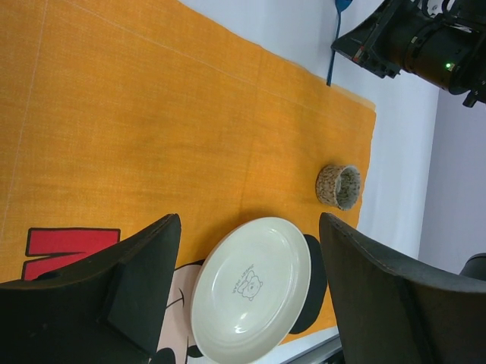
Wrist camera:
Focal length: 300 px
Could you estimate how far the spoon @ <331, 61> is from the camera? approximately 461 millimetres
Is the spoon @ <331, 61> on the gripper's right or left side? right
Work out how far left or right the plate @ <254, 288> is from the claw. 9 millimetres right
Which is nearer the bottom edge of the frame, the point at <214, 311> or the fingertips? the point at <214, 311>
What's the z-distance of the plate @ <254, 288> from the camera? approximately 410 millimetres
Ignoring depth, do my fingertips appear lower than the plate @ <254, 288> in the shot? no
